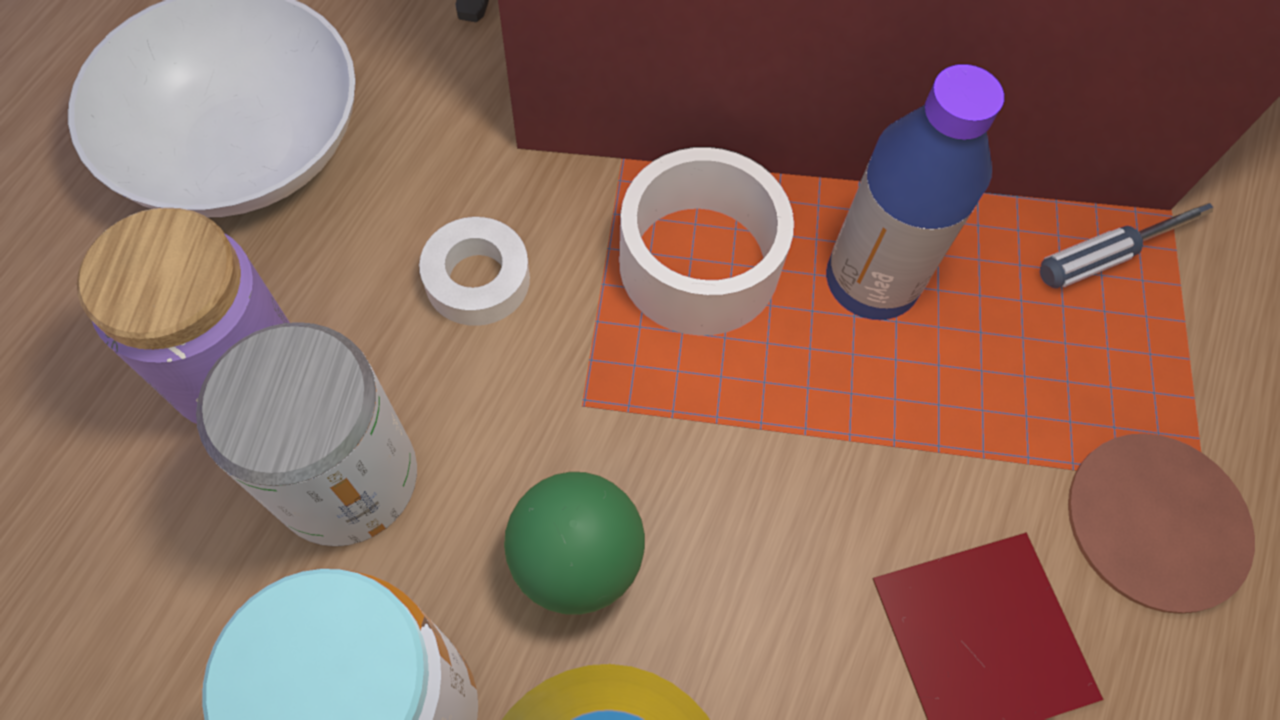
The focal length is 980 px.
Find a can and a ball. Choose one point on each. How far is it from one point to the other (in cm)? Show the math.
Can: at (308, 432), depth ≈ 40.2 cm
Ball: at (574, 543), depth ≈ 43.1 cm
Difference in the image plane ≈ 11.9 cm
Depth difference = 43.1 - 40.2 = 2.9 cm
Straight-line distance = sqrt(difference in the image plane^2 + depth difference^2) = sqrt(11.9^2 + 2.9^2) = 12.2 cm
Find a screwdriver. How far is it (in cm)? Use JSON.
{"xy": [1108, 249], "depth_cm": 55.8}
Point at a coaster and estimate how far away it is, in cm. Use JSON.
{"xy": [1161, 523], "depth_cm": 50.8}
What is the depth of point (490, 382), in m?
0.53
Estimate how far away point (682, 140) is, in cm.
57.5
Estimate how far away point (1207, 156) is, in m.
0.55
